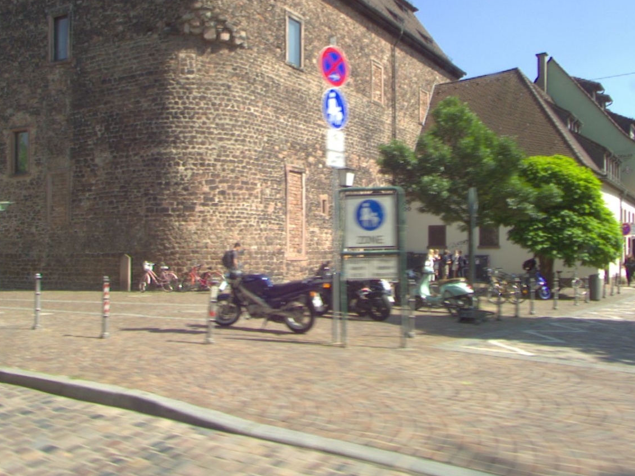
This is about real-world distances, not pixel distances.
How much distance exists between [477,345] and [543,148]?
24.4 meters

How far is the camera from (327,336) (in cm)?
889

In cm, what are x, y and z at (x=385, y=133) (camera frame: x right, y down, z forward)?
(386, -573, 3189)

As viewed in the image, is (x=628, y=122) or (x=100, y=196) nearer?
(x=100, y=196)

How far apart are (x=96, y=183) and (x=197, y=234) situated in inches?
207

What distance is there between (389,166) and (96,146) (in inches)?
530

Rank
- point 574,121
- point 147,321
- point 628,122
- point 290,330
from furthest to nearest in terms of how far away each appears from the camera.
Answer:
1. point 628,122
2. point 574,121
3. point 147,321
4. point 290,330

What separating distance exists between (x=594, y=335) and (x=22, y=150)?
80.9 feet

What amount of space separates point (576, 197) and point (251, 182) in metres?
12.4

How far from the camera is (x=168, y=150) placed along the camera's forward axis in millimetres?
21221

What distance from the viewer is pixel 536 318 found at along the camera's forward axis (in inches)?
530

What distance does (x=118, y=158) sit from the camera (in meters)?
22.1

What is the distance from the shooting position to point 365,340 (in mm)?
8502

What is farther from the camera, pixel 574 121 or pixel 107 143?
pixel 574 121

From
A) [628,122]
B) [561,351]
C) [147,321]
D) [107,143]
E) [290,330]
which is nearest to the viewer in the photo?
[561,351]

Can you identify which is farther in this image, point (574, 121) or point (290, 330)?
point (574, 121)

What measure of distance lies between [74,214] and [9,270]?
4654mm

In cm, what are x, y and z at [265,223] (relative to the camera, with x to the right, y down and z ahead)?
(-219, -60, 2291)

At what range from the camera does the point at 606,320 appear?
45.6ft

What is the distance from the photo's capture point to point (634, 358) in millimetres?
7932

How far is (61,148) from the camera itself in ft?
76.8

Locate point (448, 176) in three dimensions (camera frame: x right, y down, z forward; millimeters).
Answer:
(3962, -1821, 17110)

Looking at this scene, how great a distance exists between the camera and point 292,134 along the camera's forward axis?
81.1ft
